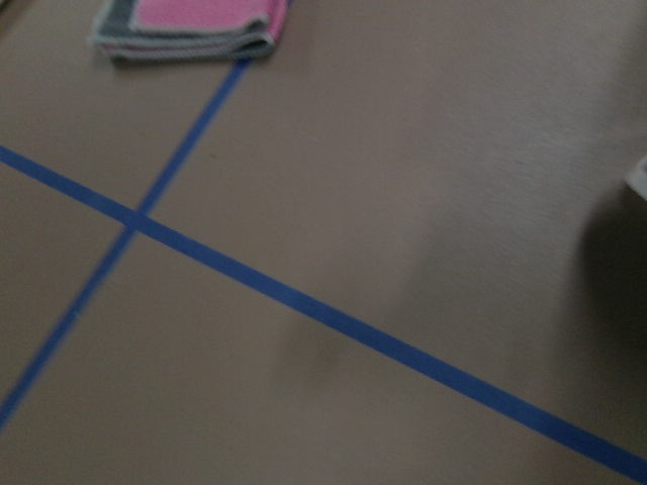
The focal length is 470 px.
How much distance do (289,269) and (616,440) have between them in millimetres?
178

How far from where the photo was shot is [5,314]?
0.870 ft

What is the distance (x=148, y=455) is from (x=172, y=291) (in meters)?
0.08

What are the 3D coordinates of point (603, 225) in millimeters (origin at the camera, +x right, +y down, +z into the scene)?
(145, -8, 242)

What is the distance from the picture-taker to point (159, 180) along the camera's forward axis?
27.8 cm

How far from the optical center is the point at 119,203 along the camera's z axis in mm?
277

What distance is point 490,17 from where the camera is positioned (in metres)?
0.28

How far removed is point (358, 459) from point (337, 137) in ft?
0.56

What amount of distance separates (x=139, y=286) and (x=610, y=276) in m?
0.25

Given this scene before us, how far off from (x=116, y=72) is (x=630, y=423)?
1.143ft

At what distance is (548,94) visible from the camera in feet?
0.87

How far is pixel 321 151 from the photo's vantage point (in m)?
0.27

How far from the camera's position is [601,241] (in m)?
0.24

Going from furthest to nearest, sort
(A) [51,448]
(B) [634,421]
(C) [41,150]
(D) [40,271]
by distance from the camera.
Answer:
(C) [41,150]
(D) [40,271]
(A) [51,448]
(B) [634,421]

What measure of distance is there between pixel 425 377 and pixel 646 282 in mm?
121

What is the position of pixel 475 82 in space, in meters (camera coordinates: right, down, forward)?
(0.089, -0.093, 0.272)

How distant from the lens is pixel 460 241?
0.25 meters

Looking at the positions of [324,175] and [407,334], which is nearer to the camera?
[407,334]

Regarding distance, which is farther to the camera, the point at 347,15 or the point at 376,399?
the point at 347,15

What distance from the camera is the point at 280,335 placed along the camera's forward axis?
246mm

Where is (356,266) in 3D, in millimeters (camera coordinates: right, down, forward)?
(18, 14, 253)

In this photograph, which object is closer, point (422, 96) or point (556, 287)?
point (556, 287)

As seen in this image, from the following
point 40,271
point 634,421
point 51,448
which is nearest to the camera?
point 634,421
